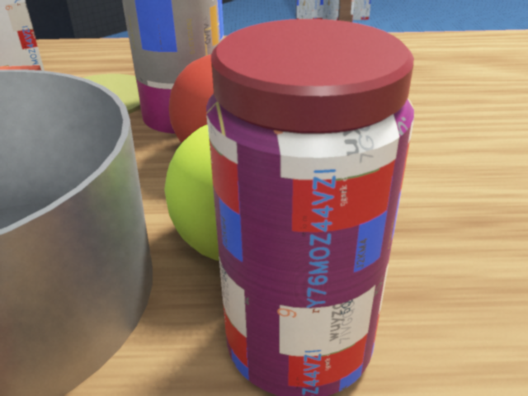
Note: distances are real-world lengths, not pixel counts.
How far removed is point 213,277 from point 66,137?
12.4 cm

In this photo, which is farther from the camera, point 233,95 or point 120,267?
point 120,267

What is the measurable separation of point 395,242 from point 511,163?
136 millimetres

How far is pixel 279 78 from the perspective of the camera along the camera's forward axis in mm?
145

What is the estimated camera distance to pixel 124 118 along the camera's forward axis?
24.1 cm

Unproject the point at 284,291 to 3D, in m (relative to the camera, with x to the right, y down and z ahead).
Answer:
(0.007, 0.034, 0.183)

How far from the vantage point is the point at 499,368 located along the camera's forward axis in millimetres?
238

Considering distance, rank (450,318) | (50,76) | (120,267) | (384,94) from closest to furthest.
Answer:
(384,94)
(120,267)
(450,318)
(50,76)

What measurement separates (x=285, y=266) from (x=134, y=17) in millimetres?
277

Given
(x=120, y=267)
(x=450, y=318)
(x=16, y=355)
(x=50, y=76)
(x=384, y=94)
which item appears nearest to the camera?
(x=384, y=94)

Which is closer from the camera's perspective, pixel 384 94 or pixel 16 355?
pixel 384 94

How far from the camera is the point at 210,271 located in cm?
29.2

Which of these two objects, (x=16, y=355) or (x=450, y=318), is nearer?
(x=16, y=355)

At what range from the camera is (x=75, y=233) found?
19.8 centimetres

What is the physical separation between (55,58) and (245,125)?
1.609ft

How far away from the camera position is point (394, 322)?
261 millimetres

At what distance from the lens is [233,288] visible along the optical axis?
20.1cm

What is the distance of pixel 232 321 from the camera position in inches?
8.48

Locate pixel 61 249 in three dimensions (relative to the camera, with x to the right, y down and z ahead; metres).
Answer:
(-0.077, 0.020, 0.194)

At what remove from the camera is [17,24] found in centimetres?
45.1

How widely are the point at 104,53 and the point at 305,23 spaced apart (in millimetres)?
455

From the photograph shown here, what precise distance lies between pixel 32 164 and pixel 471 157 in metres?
0.312

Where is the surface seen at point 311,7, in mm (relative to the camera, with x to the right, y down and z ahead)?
(327, -1312, 3524)
